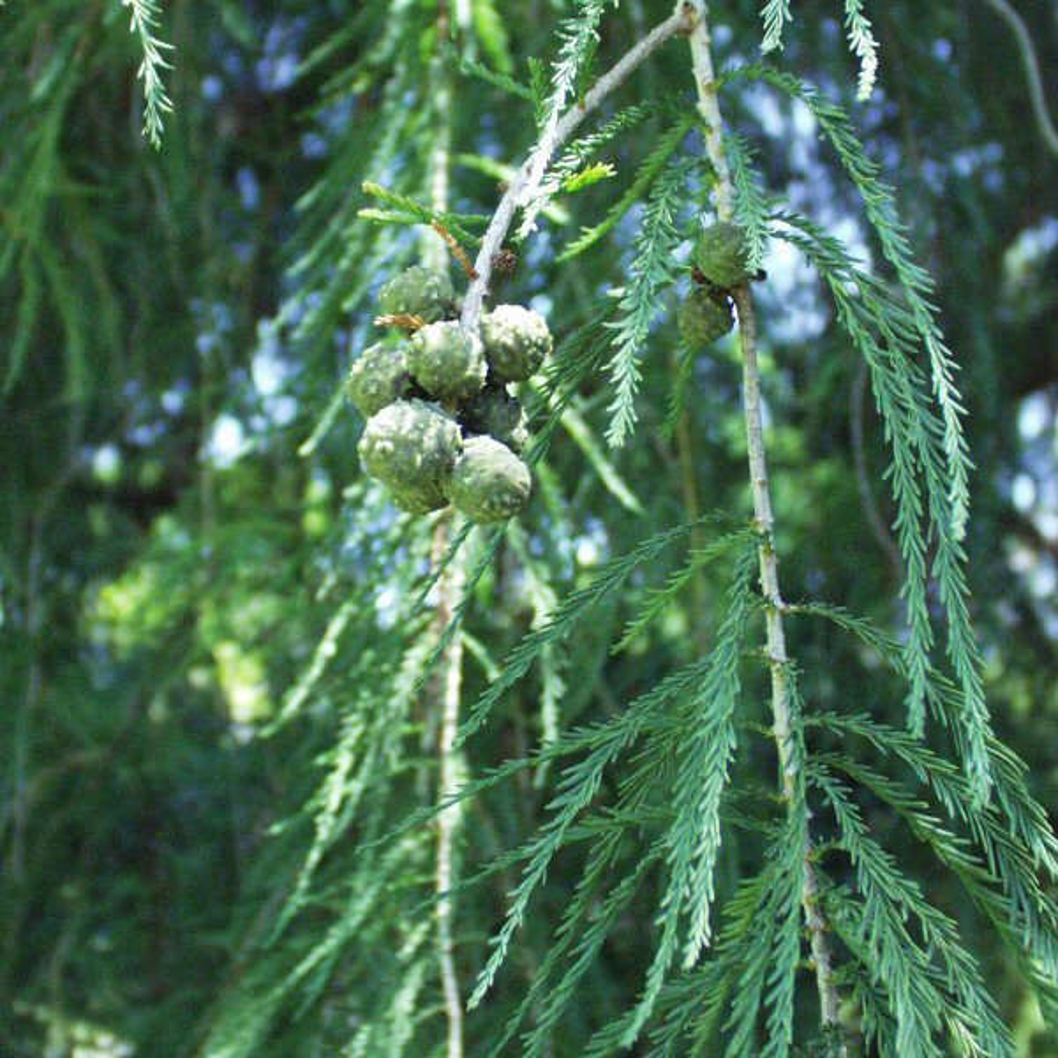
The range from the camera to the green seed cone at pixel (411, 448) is 49.5 centimeters.
